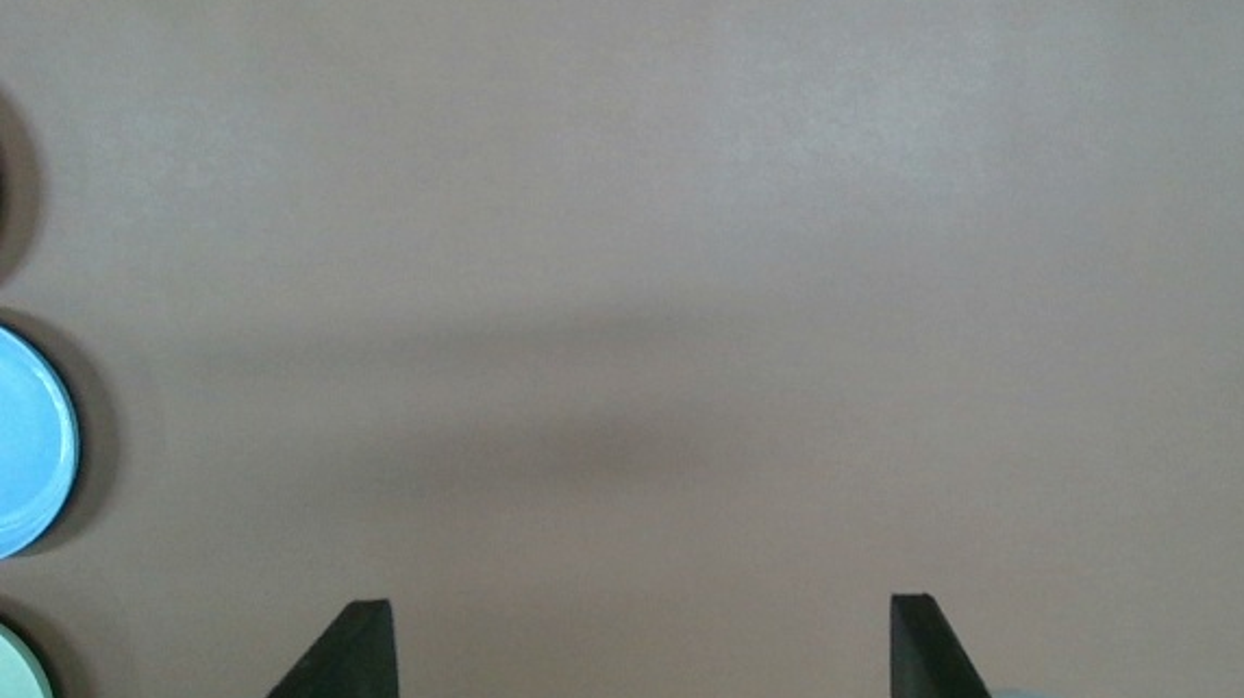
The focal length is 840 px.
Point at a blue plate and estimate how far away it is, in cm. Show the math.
Position in the image: (35, 407)
Opposite edges: (39, 355), (39, 538)
Apparent size = 538 - 355 = 183 px
True size ≈ 14.2 cm
Distance = focal length × true size / apparent size = 840 × 14.2 / 183 = 65.2 cm
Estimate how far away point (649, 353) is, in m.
0.628
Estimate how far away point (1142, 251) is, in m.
0.607
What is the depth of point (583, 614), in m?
0.654
